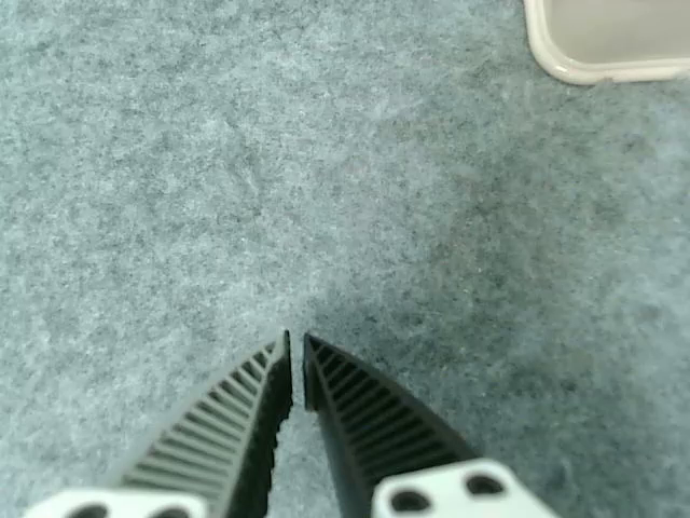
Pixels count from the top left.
Prompt: how about point x=180, y=104, is it farther than 0.069 meters from the camera
Write 1 for yes and 0 for no.
Response: 1

Prompt: If you stretched a string from point x=180, y=104 straight to point x=98, y=23, how long would it be, in metres? Leave out the unit.
Response: 0.046

Prompt: What's the depth to point x=672, y=190, in metres? Leave out the unit.
Response: 0.150

Prompt: If I drew a straight line from point x=585, y=426 to point x=356, y=237, how long would it be, in metres? Leave out the unit.
Response: 0.084

Prompt: What's the z-distance of point x=98, y=23 from the camera, in metres? Leave out the unit.
Response: 0.174

Prompt: Which object, point x=232, y=311 or point x=184, y=425, has more distance to the camera?
Response: point x=232, y=311

